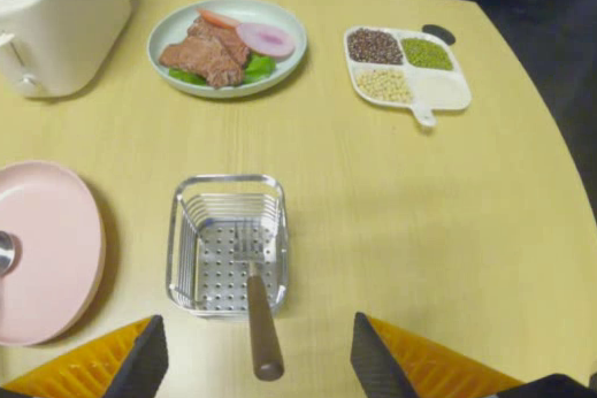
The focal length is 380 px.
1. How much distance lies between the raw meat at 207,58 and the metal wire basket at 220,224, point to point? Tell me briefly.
Around 22.6 centimetres, point to point.
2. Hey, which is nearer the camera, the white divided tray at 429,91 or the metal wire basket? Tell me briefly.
It looks like the metal wire basket is nearer.
